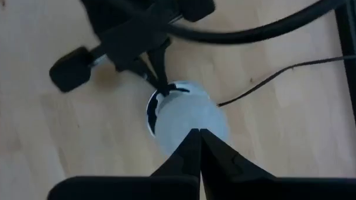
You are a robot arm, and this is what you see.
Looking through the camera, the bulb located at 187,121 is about 139 millimeters away.
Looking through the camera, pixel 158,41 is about 157 millimeters away.
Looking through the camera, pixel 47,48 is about 270 millimeters away.
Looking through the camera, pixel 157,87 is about 252 millimeters away.
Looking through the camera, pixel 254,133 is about 307 millimeters away.
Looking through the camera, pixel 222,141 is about 86 millimeters away.
